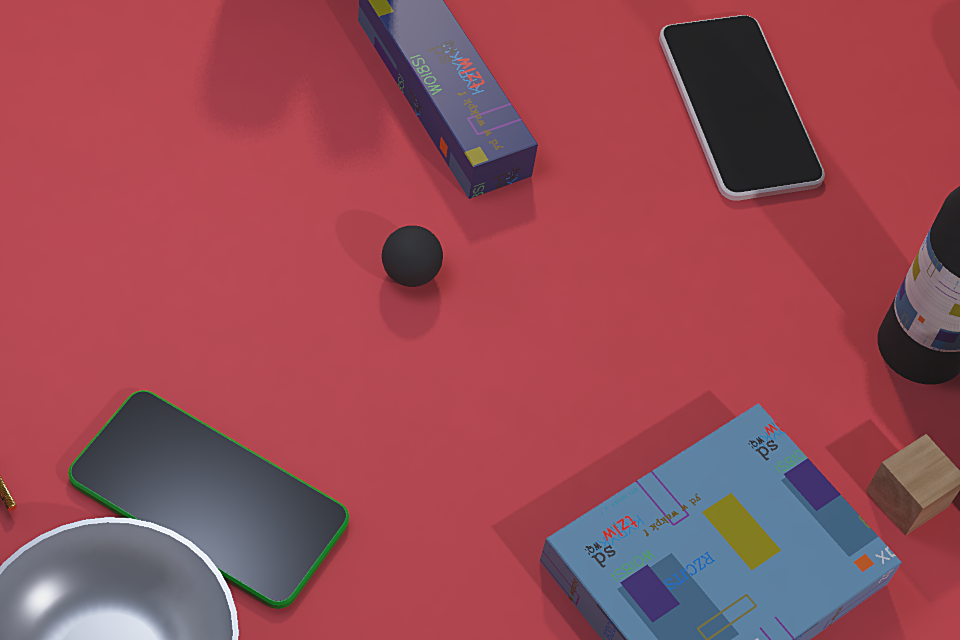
[request] How much distance separates the camera from the cube @ 915,484?
(1) 108.0 cm (2) 660.4 cm (3) 197.5 cm (4) 361.2 cm
[reply] 1
[request] is the spot at pixel 241,557 nearer to camera compared to the box @ 451,92
(1) No (2) Yes
[reply] 2
[request] Say the depth of the ball @ 412,256.
(1) 76.2 cm (2) 113.9 cm
[reply] 2
